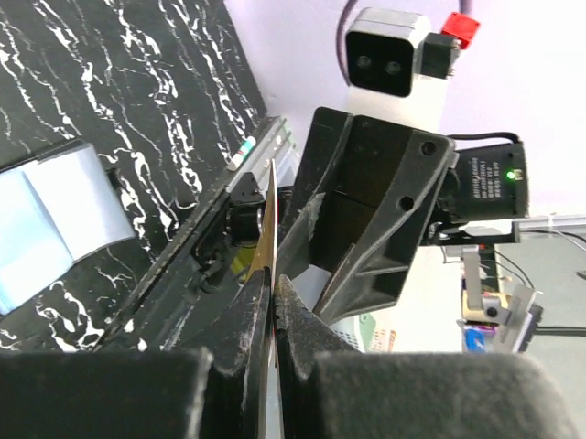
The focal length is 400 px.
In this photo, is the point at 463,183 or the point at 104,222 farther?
the point at 104,222

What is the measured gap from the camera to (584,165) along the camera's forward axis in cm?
67.5

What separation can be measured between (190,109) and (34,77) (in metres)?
0.21

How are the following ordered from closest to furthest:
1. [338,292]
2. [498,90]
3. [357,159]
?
[338,292], [357,159], [498,90]

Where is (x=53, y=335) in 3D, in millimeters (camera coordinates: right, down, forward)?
(-208, 101, 332)

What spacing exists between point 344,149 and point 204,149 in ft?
1.14

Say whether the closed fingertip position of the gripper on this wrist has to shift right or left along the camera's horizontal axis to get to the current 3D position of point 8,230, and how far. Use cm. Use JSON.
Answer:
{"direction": "left", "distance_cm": 21.2}

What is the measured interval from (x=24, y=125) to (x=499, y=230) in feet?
1.81

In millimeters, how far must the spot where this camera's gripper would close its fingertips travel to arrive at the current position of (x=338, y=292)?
53

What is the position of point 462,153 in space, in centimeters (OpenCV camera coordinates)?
(12.3, -4.8, 29.3)

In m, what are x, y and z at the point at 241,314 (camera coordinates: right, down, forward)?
(-0.013, 0.023, 0.097)

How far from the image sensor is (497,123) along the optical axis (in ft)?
2.18

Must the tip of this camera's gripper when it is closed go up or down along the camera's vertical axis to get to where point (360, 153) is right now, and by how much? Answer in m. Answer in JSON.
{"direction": "up", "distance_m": 0.059}

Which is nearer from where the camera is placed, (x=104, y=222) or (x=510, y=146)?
(x=510, y=146)

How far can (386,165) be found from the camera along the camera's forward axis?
0.24 metres

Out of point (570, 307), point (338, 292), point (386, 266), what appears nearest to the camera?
point (338, 292)

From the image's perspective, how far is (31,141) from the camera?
32.8cm

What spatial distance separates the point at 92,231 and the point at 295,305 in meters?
0.32

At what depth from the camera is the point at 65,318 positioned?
343 mm

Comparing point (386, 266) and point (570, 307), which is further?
point (570, 307)

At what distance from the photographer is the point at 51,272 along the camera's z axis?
32.5 centimetres

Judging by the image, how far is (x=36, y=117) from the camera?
1.092 ft

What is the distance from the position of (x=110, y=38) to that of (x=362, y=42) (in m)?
0.31

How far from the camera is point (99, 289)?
37.8cm

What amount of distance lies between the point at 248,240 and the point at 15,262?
0.32 meters

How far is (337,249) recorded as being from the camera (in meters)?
0.26

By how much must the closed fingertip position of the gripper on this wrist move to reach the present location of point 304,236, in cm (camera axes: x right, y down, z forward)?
(1.6, -0.9, 8.6)
